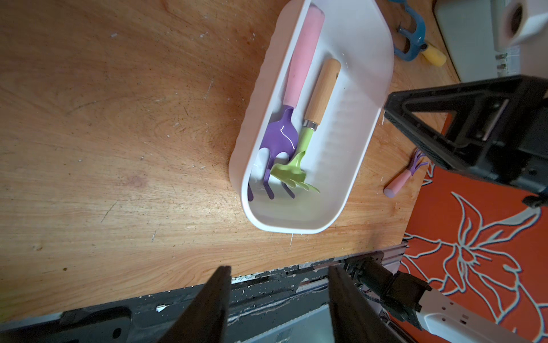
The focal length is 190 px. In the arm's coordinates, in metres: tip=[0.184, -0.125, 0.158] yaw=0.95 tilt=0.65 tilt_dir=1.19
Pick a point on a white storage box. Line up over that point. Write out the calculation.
White storage box: at (365, 119)
Spot straight below the gripper: (197, 180)
Error right in the picture ~ 0.211 m
Error up in the picture ~ 0.051 m
Picture right, in the arm's axes = (cos(yaw), sin(yaw)) = (cos(0.95), sin(0.95)) = (0.582, 0.813)
Picture up, in the arm's axes = (-sin(yaw), cos(yaw)) = (-0.813, 0.582)
Move = error right * picture right + error up * picture up = 0.211 * (0.582, 0.813) + 0.051 * (-0.813, 0.582) = (0.081, 0.201) m
Goal = tip + move = (0.184, -0.125) + (0.081, 0.201) = (0.265, 0.076) m
Length of the move = sqrt(0.081**2 + 0.201**2) = 0.217 m
Lined up before the move (within 0.02 m)? 0.217 >= 0.02, so no
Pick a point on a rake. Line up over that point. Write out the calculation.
Rake: at (321, 92)
Spot straight below the gripper: (197, 180)
Error right in the picture ~ 0.159 m
Error up in the picture ~ 0.084 m
Picture right, in the arm's axes = (cos(yaw), sin(yaw)) = (cos(0.95), sin(0.95)) = (0.582, 0.813)
Picture up, in the arm's axes = (-sin(yaw), cos(yaw)) = (-0.813, 0.582)
Move = error right * picture right + error up * picture up = 0.159 * (0.582, 0.813) + 0.084 * (-0.813, 0.582) = (0.024, 0.178) m
Goal = tip + move = (0.184, -0.125) + (0.024, 0.178) = (0.208, 0.053) m
Length of the move = sqrt(0.024**2 + 0.178**2) = 0.180 m
Lined up before the move (within 0.02 m)? 0.180 >= 0.02, so no
